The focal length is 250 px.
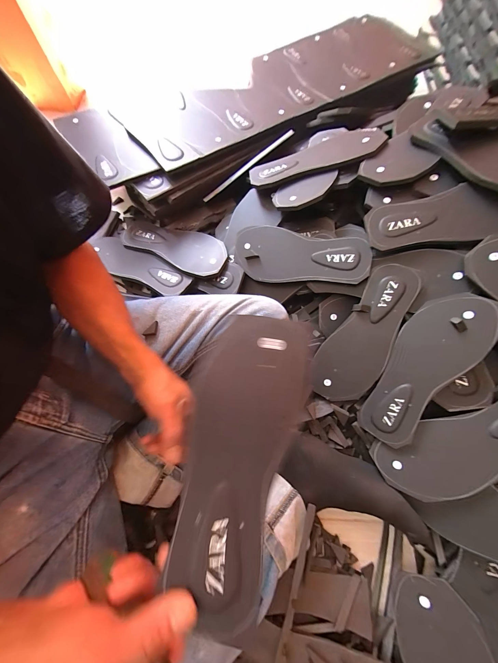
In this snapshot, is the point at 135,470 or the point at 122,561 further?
the point at 135,470

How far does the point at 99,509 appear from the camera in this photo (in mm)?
322

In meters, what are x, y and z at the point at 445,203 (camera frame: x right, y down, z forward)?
(0.295, -0.192, 0.378)

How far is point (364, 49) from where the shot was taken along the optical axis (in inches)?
24.01

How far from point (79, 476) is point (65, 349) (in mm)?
167

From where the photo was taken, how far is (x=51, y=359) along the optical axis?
13.05 inches

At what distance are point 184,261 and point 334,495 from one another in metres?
0.486

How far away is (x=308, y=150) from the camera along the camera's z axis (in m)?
0.501

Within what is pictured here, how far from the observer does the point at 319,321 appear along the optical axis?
467 millimetres

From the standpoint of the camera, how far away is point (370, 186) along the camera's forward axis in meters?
0.433

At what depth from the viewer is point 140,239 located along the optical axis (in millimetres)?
557

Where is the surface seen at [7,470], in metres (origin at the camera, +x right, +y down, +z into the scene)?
(-0.284, 0.164, 0.295)

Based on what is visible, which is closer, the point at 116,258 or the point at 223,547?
the point at 223,547

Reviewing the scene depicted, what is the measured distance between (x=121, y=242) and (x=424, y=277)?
58.6 cm

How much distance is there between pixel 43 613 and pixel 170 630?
0.096 m

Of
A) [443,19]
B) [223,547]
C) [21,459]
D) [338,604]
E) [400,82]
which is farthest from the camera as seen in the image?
[443,19]

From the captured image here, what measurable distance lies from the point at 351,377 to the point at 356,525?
0.783 ft

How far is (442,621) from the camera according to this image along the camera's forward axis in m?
0.328

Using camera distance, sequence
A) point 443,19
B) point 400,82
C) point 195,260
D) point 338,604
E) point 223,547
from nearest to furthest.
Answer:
1. point 223,547
2. point 338,604
3. point 195,260
4. point 400,82
5. point 443,19

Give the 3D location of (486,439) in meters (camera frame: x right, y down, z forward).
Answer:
(0.323, 0.147, 0.342)

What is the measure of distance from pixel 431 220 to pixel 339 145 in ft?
0.750

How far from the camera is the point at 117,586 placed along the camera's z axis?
19.7 cm
